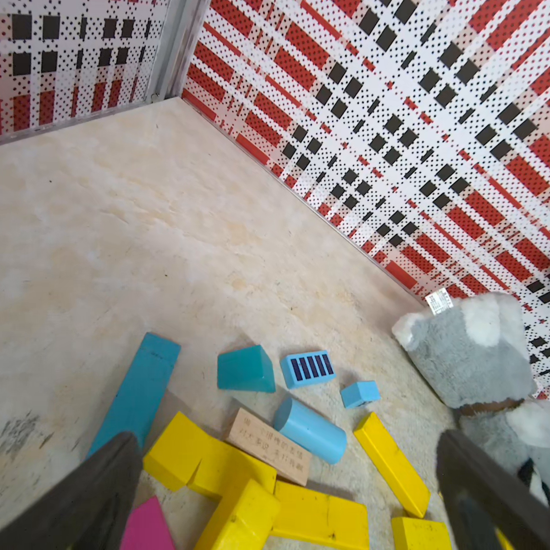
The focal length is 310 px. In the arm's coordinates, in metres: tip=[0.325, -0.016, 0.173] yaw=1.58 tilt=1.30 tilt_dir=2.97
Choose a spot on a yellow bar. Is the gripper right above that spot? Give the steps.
Yellow bar: at (240, 524)
Going straight down, the gripper lands at: (152, 519)
Offset right in the picture ≈ 0.046 m
Offset up in the picture ≈ -0.001 m
Picture right, in the arm's axes = (cos(yaw), sin(yaw)) = (cos(1.58), sin(1.58)) = (-0.009, 1.000)
Picture up, in the arm's axes = (-sin(yaw), cos(yaw)) = (-1.000, -0.009)
Move = offset right × picture right + offset up × picture up = 0.046 × (-0.009, 1.000) + (-0.001) × (-1.000, -0.009) = (0.001, 0.046) m
New position = tip + move = (0.325, -0.016) + (0.001, 0.046) = (0.326, 0.030) m
Distance to move = √(0.001² + 0.046²) = 0.046 m
Lined up (within 0.02 m)? 0.046 ≥ 0.02, so no
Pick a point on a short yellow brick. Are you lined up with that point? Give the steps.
Short yellow brick: at (173, 459)
Going straight down, the gripper lands at: (152, 519)
Offset right in the picture ≈ 0.000 m
Offset up in the picture ≈ 0.027 m
Picture right, in the arm's axes = (cos(yaw), sin(yaw)) = (cos(1.58), sin(1.58)) = (-0.009, 1.000)
Picture up, in the arm's axes = (-sin(yaw), cos(yaw)) = (-1.000, -0.009)
Move = offset right × picture right + offset up × picture up = 0.000 × (-0.009, 1.000) + 0.027 × (-1.000, -0.009) = (-0.027, 0.000) m
New position = tip + move = (0.325, -0.016) + (-0.027, 0.000) = (0.298, -0.016) m
Distance to move = √((-0.027)² + 0.000²) = 0.027 m
Lined up (within 0.02 m)? 0.027 ≥ 0.02, so no
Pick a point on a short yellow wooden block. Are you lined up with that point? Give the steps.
Short yellow wooden block: at (393, 464)
Going straight down, the gripper lands at: (152, 519)
Offset right in the picture ≈ 0.219 m
Offset up in the picture ≈ 0.057 m
Picture right, in the arm's axes = (cos(yaw), sin(yaw)) = (cos(1.58), sin(1.58)) = (-0.009, 1.000)
Picture up, in the arm's axes = (-sin(yaw), cos(yaw)) = (-1.000, -0.009)
Move = offset right × picture right + offset up × picture up = 0.219 × (-0.009, 1.000) + 0.057 × (-1.000, -0.009) = (-0.059, 0.218) m
New position = tip + move = (0.325, -0.016) + (-0.059, 0.218) = (0.266, 0.202) m
Distance to move = √((-0.059)² + 0.218²) = 0.226 m
Lined up (within 0.02 m)? 0.226 ≥ 0.02, so no
